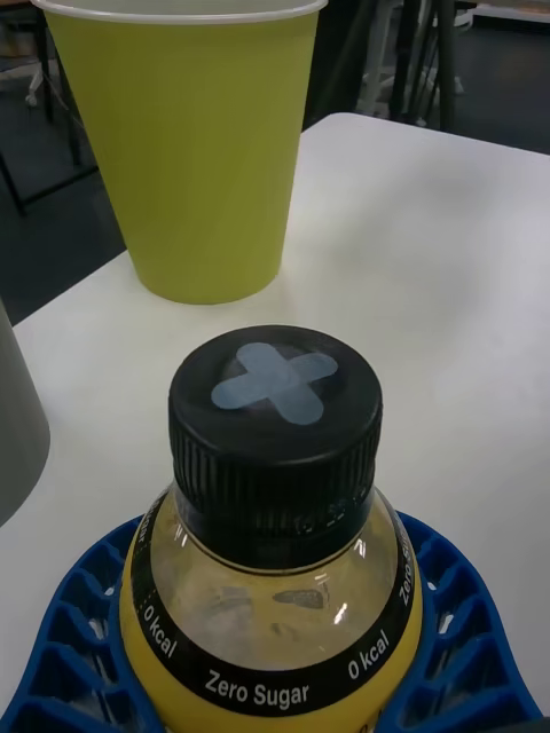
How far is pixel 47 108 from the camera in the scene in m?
2.681

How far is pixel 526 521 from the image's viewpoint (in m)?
0.294

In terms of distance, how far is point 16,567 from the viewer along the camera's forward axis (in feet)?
0.871

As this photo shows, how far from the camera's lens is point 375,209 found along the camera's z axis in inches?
22.72

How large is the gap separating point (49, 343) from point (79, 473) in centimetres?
14.4

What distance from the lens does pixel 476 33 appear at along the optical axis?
4484 millimetres

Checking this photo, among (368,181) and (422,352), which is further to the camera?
(368,181)

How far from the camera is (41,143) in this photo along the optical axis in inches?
98.33

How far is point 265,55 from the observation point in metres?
0.287

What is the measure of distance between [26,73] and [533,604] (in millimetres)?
3957

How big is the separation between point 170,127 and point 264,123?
68 millimetres

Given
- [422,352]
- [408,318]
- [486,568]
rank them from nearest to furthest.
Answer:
[486,568]
[422,352]
[408,318]

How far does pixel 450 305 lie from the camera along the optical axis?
1.462 ft

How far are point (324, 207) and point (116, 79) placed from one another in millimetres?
337

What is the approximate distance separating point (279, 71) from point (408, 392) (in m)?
0.254

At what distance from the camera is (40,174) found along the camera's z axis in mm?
2231

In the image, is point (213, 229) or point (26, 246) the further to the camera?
point (26, 246)

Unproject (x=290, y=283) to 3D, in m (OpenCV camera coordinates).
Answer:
(0.018, -0.088, 0.464)

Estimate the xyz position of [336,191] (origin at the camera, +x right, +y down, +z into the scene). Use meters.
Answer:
(0.085, -0.239, 0.607)

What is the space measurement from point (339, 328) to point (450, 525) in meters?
0.196

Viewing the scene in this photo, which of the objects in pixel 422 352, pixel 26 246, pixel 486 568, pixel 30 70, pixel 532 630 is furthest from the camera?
pixel 30 70

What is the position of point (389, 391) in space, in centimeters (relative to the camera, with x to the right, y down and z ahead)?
(9.4, 1.8, 36.8)

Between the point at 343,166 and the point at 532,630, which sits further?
the point at 343,166
